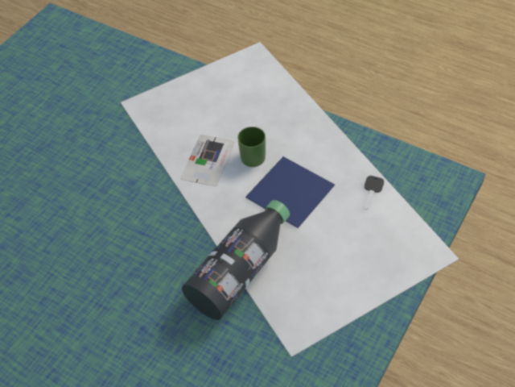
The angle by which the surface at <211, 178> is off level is 0 deg.
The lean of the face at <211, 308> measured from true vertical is 0 deg.
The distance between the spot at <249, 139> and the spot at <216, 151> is 5.2 cm.
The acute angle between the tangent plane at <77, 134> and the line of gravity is 90 deg.
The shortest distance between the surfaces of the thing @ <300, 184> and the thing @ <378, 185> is 3.9 cm.
